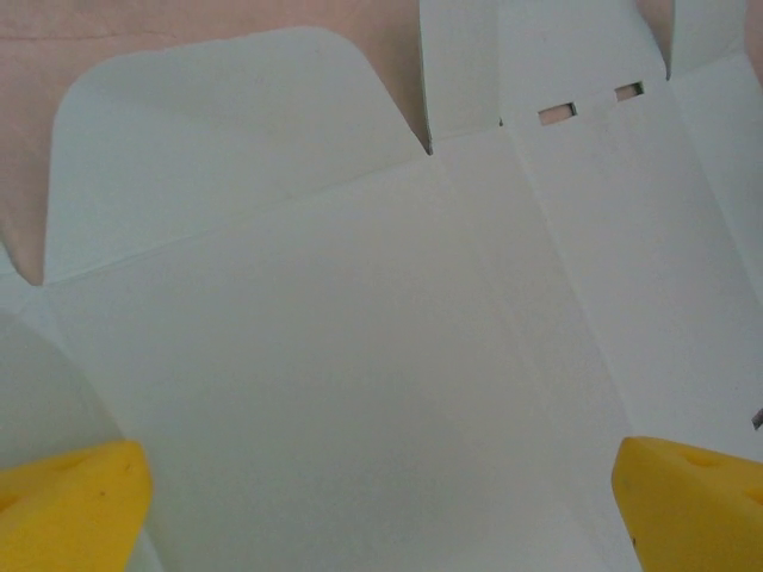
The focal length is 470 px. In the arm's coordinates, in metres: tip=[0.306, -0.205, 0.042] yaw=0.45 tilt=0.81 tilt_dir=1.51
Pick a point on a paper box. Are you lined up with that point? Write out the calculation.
Paper box: pixel (379, 354)
Spot straight below the gripper: (331, 452)
Error right in the picture: about 0.013 m
Error up in the picture: about 0.025 m
Picture right, in the arm's axes = (cos(yaw), sin(yaw)) = (cos(0.45), sin(0.45)) = (0.900, 0.435)
Picture up, in the arm's axes = (-sin(yaw), cos(yaw)) = (-0.435, 0.900)
Move = error right * picture right + error up * picture up = 0.013 * (0.900, 0.435) + 0.025 * (-0.435, 0.900) = (0.001, 0.028) m
Target = tip + move = (0.306, -0.205) + (0.001, 0.028) = (0.307, -0.177) m
Distance to move = sqrt(0.001^2 + 0.028^2) = 0.028 m
Lined up (within 0.02 m)? 0.028 >= 0.02, so no
